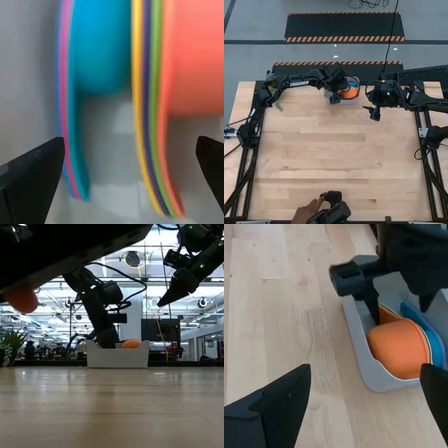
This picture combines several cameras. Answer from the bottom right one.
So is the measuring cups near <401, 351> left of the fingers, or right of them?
right
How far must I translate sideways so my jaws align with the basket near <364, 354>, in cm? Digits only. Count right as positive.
+1.5
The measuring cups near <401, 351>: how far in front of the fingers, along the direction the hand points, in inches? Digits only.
5.1
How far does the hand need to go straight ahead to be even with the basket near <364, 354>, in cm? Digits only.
14.4
